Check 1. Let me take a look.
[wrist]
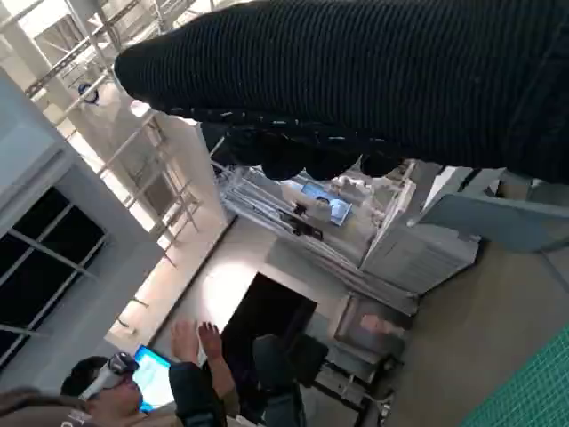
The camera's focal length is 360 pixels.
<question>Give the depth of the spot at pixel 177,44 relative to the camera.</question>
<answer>8.0cm</answer>
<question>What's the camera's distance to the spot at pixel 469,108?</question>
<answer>5.9cm</answer>
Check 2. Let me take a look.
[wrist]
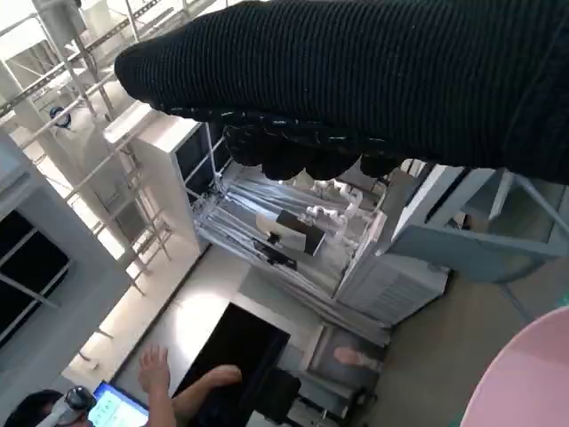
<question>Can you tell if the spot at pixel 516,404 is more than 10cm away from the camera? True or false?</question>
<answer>true</answer>
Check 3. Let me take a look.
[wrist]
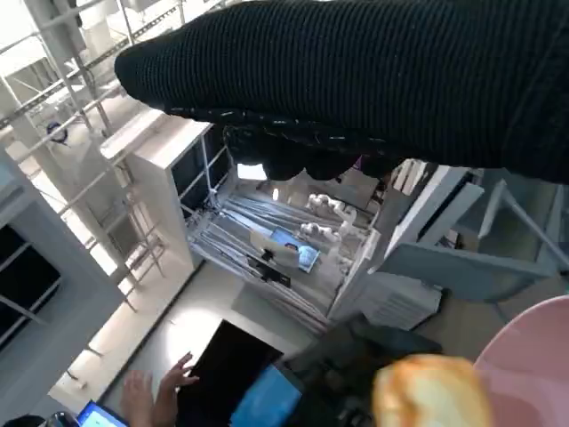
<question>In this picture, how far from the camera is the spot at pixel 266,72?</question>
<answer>9.1cm</answer>
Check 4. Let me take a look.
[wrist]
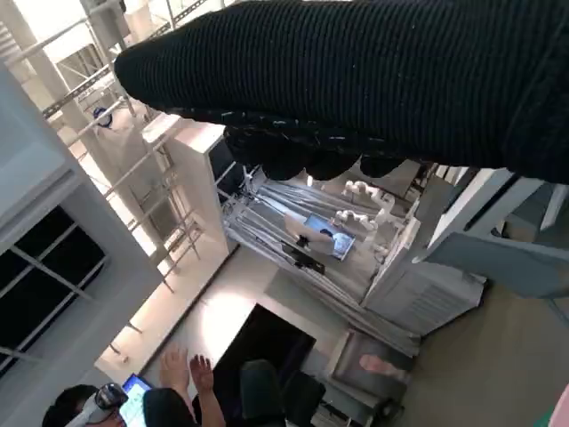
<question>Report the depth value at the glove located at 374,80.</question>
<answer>6.0cm</answer>
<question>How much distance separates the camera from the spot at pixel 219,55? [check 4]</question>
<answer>7.1cm</answer>
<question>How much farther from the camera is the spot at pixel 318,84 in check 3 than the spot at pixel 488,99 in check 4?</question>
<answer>3.4cm</answer>
